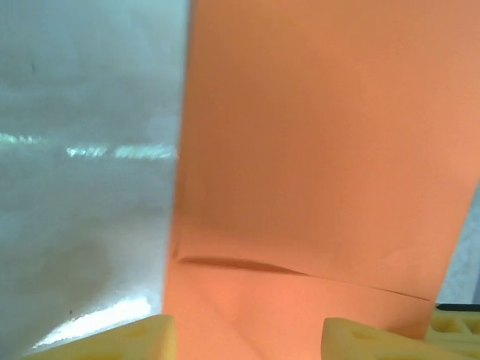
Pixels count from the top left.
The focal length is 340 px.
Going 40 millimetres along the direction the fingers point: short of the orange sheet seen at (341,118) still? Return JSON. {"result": true}
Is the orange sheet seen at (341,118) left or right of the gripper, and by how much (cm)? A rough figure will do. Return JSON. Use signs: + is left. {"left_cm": -4}
